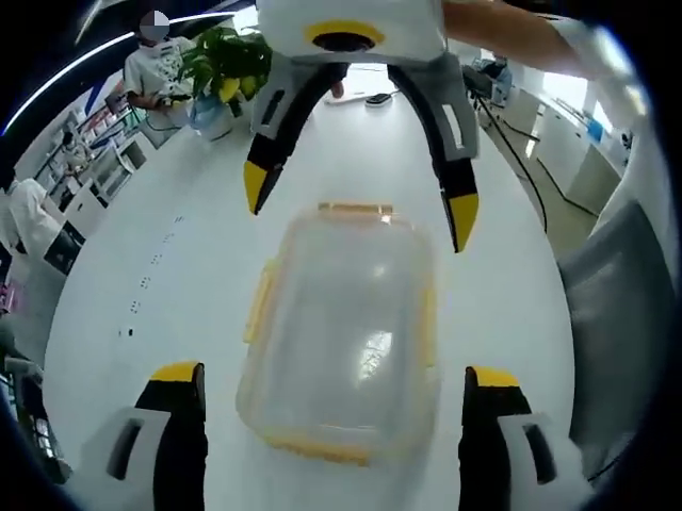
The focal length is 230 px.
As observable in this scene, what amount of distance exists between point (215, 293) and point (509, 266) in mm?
349

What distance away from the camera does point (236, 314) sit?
0.710 ft

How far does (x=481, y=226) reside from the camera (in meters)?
0.246

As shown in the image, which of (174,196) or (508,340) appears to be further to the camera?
(174,196)

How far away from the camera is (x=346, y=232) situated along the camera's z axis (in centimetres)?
25.9

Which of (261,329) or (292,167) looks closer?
(261,329)

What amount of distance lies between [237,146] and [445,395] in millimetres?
589

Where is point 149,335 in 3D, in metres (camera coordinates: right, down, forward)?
(-0.245, 0.094, 0.207)

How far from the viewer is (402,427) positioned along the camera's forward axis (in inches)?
5.67

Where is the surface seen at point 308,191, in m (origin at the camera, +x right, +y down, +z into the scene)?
(-0.041, -0.104, 0.309)

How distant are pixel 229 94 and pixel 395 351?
1.688ft

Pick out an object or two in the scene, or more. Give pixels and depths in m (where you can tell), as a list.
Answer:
- dark phone (375, 98): 0.506 m
- clear plastic food container (341, 330)
- seated person (155, 64)
- white table (160, 287): 0.246 m
- potted plant (229, 64)

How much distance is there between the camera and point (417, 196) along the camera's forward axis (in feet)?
0.929

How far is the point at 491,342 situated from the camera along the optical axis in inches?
6.73

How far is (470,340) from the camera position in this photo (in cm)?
17.7

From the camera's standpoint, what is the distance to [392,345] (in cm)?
18.5

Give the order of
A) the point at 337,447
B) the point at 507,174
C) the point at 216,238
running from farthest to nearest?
1. the point at 507,174
2. the point at 216,238
3. the point at 337,447

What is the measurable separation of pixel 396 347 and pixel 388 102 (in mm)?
641
